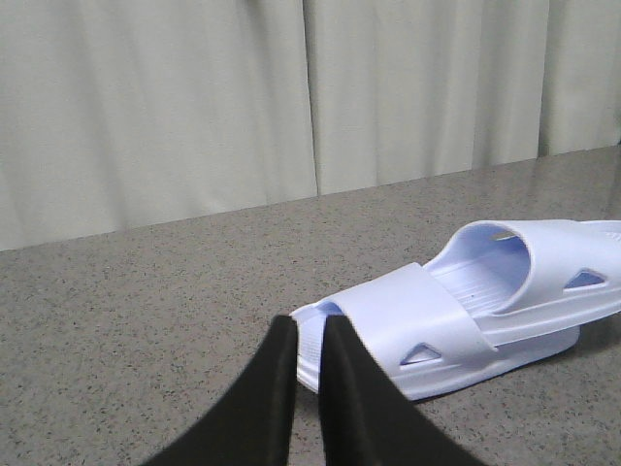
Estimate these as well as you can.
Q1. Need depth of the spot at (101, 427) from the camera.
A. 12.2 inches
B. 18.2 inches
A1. A

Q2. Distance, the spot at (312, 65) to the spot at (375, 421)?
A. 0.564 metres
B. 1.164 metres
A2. A

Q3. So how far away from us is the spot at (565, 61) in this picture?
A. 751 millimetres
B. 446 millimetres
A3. A

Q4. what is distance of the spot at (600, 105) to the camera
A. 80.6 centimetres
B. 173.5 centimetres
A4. A

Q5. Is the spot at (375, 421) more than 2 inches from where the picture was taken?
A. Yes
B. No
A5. A

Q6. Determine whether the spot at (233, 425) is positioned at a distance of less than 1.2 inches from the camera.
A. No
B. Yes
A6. A

